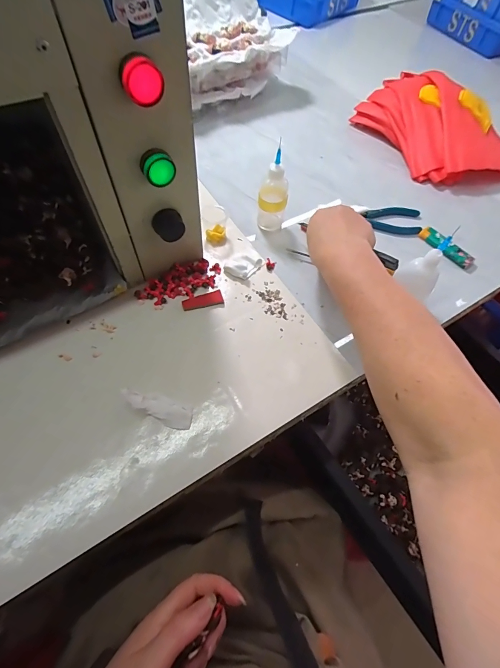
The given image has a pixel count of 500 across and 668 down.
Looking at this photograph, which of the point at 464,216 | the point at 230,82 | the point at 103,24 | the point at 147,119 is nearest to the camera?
the point at 103,24

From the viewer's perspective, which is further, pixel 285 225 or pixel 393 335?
pixel 285 225

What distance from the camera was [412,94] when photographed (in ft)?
1.76

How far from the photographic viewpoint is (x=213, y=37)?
557 millimetres

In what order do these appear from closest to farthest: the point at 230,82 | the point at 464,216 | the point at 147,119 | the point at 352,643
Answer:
the point at 147,119 < the point at 352,643 < the point at 464,216 < the point at 230,82

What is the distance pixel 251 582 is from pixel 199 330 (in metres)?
0.28

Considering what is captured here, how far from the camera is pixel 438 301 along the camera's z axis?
418mm

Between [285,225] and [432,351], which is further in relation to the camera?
[285,225]

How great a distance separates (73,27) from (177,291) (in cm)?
24.2

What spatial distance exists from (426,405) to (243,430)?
0.18 metres

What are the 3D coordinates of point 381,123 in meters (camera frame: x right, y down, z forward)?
(0.230, -0.366, 0.567)

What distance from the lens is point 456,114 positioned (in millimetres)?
520

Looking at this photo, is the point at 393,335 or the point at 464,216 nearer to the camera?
the point at 393,335

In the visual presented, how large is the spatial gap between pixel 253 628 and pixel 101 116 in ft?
1.57

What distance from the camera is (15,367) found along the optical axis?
0.35 m

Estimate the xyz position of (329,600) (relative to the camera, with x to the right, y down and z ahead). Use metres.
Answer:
(0.094, 0.316, 0.385)

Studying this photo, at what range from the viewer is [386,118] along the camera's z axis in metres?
0.56

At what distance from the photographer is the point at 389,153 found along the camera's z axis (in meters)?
0.56

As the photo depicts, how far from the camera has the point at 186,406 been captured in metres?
0.33

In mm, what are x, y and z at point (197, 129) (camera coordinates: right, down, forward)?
(-91, -354, 563)

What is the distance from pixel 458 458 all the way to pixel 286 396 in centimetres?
17.9

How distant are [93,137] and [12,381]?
0.26 metres

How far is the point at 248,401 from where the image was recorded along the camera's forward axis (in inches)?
13.44
